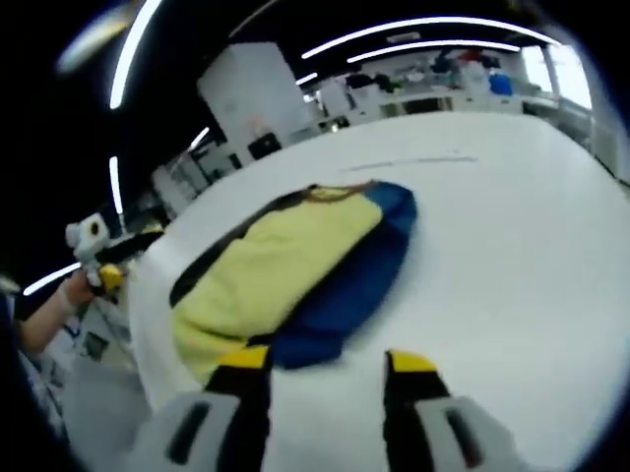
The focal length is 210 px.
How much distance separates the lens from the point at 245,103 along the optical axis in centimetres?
216.0

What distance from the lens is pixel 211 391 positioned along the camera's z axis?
0.059 meters

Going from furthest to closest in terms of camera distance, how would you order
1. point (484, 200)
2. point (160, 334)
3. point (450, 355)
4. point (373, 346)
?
point (160, 334), point (484, 200), point (373, 346), point (450, 355)

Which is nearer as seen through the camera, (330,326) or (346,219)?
(330,326)

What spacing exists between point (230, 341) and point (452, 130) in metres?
0.667

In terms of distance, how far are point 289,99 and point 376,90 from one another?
1393 millimetres

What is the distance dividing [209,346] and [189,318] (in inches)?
1.53

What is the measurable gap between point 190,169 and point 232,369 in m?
6.380

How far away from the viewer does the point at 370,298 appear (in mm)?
160

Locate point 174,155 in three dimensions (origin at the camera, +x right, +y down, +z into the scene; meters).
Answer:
(-4.151, -2.742, 4.152)

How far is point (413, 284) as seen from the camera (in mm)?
166

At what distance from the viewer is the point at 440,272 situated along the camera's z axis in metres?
0.162

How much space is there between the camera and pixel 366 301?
15.9cm

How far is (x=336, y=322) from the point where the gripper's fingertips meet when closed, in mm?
25

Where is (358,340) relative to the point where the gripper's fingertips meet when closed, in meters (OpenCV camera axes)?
(0.016, 0.013, 0.023)

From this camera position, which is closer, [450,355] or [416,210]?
[450,355]

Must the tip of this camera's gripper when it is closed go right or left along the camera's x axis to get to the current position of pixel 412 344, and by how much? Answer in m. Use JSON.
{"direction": "right", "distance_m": 0.053}

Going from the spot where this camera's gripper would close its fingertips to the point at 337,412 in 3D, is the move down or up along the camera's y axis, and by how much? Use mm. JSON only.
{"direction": "down", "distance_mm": 55}

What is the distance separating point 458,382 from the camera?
0.094m

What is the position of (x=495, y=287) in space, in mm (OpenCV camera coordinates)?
(141, 28, 124)

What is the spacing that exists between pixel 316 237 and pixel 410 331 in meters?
0.166

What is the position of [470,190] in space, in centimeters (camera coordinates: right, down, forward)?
(19.9, -8.7, 22.0)

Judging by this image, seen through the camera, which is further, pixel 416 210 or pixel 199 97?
pixel 199 97

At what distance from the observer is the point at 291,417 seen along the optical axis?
0.119 m

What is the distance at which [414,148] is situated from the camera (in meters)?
0.391

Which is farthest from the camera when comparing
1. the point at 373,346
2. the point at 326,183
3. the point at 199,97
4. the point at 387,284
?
the point at 199,97

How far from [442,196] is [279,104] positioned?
300.7 centimetres
